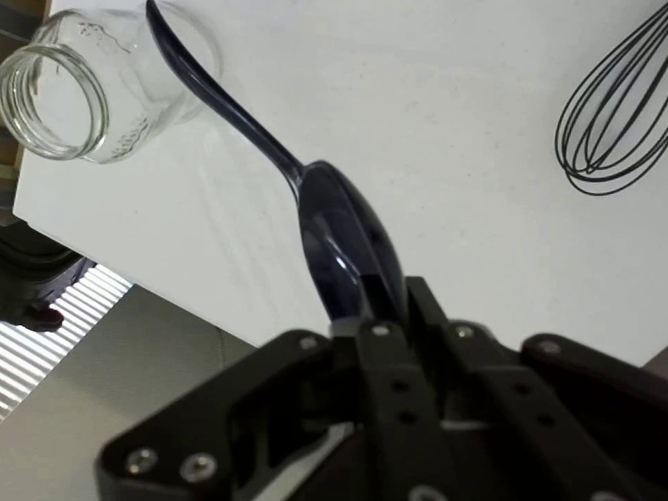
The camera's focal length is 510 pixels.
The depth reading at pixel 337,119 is 16.6in.
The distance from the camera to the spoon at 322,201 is 6.7in.
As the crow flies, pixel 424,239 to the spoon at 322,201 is 11.9in.
